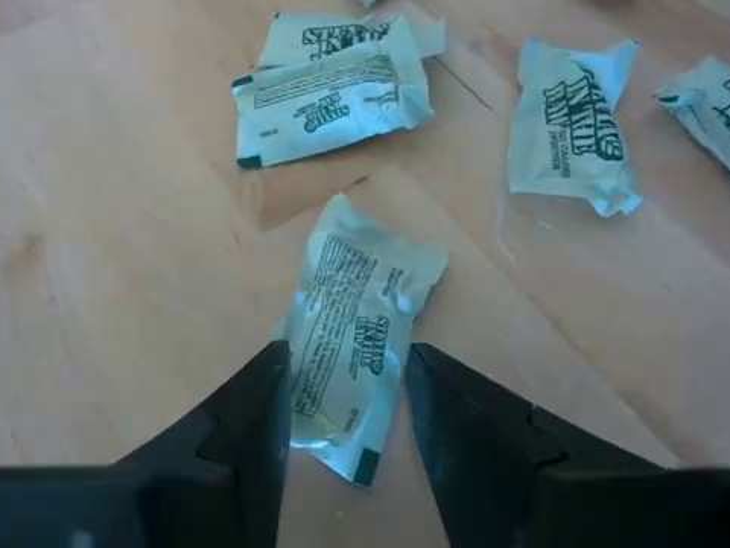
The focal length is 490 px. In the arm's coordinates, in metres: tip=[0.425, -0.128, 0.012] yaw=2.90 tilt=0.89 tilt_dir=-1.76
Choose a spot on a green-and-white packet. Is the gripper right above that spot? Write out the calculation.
Green-and-white packet: pixel (338, 99)
Spot straight below the gripper: (352, 364)
Gap right in the image ≈ 0.000 m
Gap up in the image ≈ 0.070 m
Image right, in the arm's axes = (cos(yaw), sin(yaw)) = (cos(2.90), sin(2.90)) = (-0.971, 0.239)
Image up, in the arm's axes = (-sin(yaw), cos(yaw)) = (-0.239, -0.971)
Move = gap right × image right + gap up × image up = 0.000 × (-0.971, 0.239) + 0.070 × (-0.239, -0.971) = (-0.017, -0.068) m
New position = tip + move = (0.425, -0.128) + (-0.017, -0.068) = (0.408, -0.196) m
Length of the move = √((-0.017)² + (-0.068)²) = 0.070 m
Lined up (within 0.02 m)? 0.070 ≥ 0.02, so no
